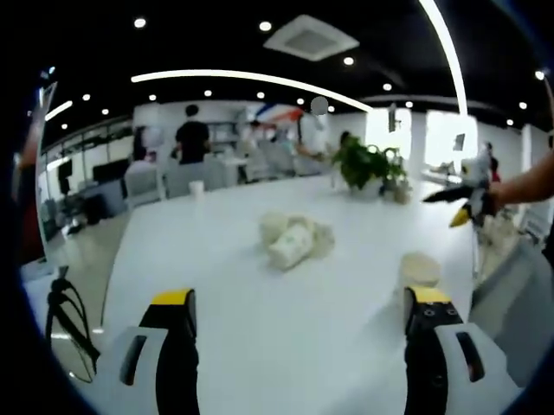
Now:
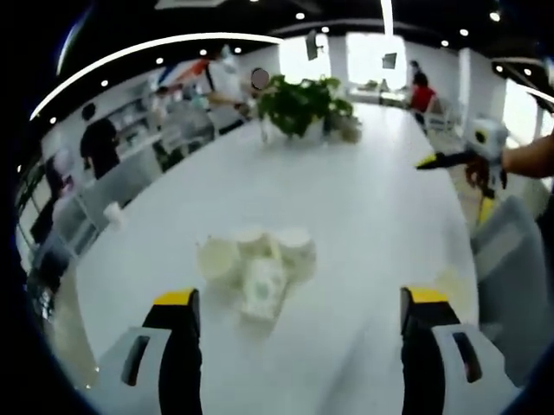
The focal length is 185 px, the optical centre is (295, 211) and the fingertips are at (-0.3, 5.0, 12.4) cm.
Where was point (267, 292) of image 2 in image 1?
[294, 242]
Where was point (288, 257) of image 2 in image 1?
[316, 232]
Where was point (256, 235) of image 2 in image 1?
[301, 215]
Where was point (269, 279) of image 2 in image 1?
[298, 237]
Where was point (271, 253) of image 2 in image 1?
[306, 226]
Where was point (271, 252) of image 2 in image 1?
[306, 225]
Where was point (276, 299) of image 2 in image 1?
[298, 254]
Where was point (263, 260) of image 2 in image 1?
[299, 228]
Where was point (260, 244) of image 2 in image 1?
[302, 219]
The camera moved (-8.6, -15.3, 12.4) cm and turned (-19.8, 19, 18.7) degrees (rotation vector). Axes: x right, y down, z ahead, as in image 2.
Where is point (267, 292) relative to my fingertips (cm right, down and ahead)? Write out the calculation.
In image 1: (294, 242)
Lens distortion: small
Without the rotation = (294, 242) rotated by (19.8, -19, -18.7) degrees = (231, 187)
Shift in y = 187 - 292 = -105 px
Pixels from centre = 187 - 211 = -24 px
Depth = (focal length · move down - pixels from centre · move ahead) / shift = (185 · (-15.3) - (-24) · 12.4) / (-105) = (-2830.5 - (-297.6)) / (-105) = -2532.9 / (-105) = 24.1 cm
Right of the camera ≈ -4.0 cm
Down from the camera ≈ 11.4 cm
From the fingertips = (right, down, depth) - fingertips = (-4.0, 11.4, 24.1) - (-0.3, 5.0, 12.4) = (-3.7, 6.4, 11.7) cm
Would the fingertips close on that exact spot? no
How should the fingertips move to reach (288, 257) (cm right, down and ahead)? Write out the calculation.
In image 1: (316, 232)
Lens distortion: small
Without the rotation = (316, 232) rotated by (19.8, -19, -18.7) degrees = (249, 170)
Shift in y = 170 - 257 = -87 px
Pixels from centre = 170 - 211 = -41 px
Depth = (focal length · move down - pixels from centre · move ahead) / shift = (185 · (-15.3) - (-41) · 12.4) / (-87) = (-2830.5 - (-508.4)) / (-87) = -2322.1 / (-87) = 26.7 cm
Right of the camera = (x - centre x) · depth / focal length = (288 - 295) · 26.7 / 185 = -1.0 cm
Down from the camera = (y - centre y) · depth / focal length = (257 - 211) · 26.7 / 185 = 6.6 cm
From the fingertips = (right, down, depth) - fingertips = (-1.0, 6.6, 26.7) - (-0.3, 5.0, 12.4) = (-0.7, 1.6, 14.3) cm
Would the fingertips close on that exact spot? no
